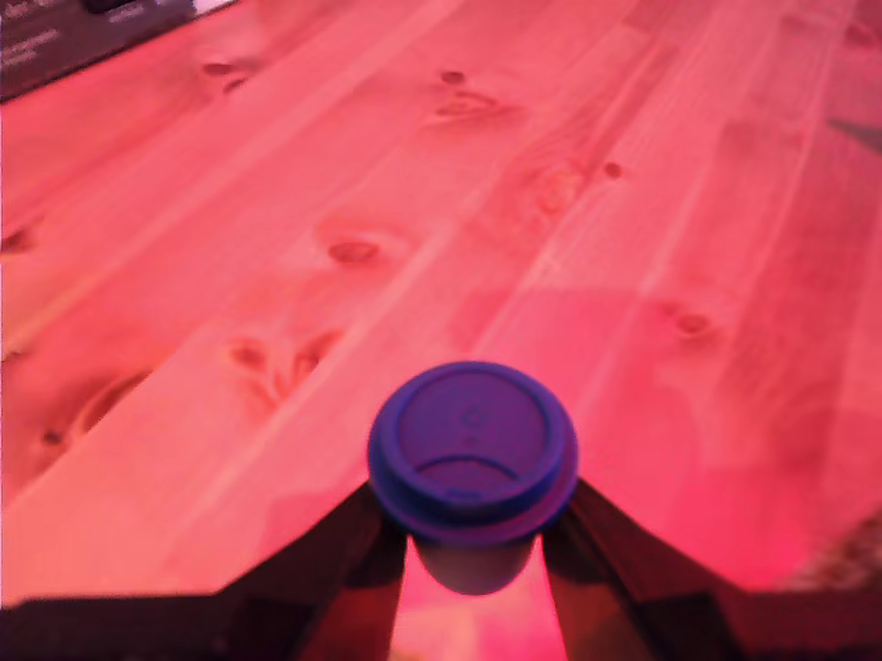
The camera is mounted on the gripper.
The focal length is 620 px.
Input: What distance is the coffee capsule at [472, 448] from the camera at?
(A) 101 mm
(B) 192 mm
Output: (A)
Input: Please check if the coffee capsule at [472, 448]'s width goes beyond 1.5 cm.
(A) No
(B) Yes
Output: (B)
